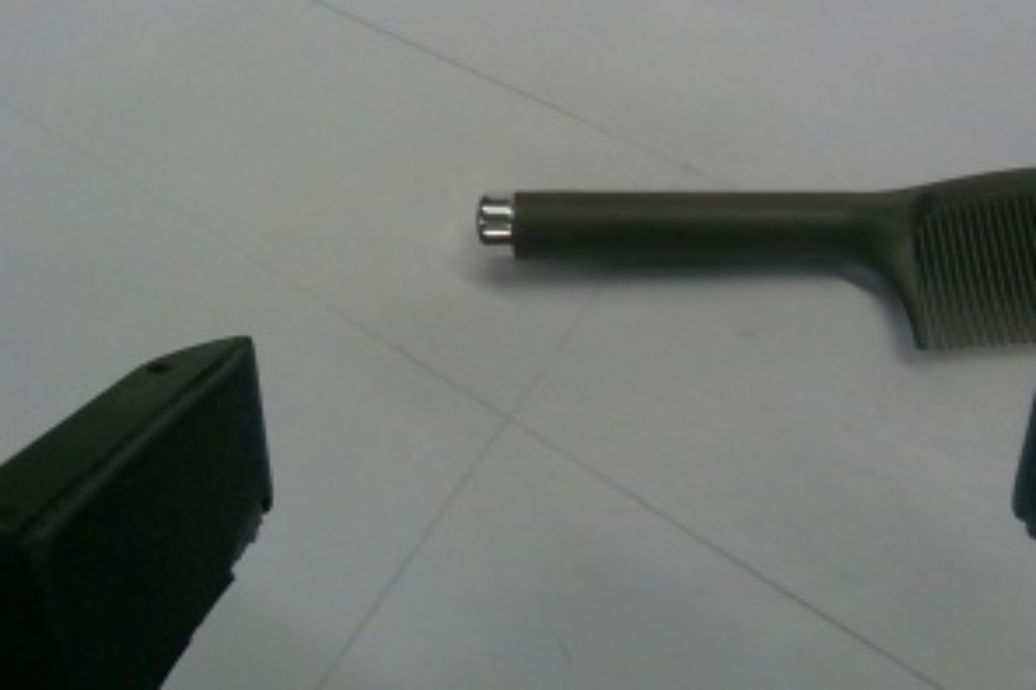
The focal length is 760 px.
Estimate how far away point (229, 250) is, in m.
0.231
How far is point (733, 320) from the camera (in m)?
0.206
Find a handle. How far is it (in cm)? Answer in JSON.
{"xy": [810, 229], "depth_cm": 19.9}
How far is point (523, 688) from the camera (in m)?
0.172
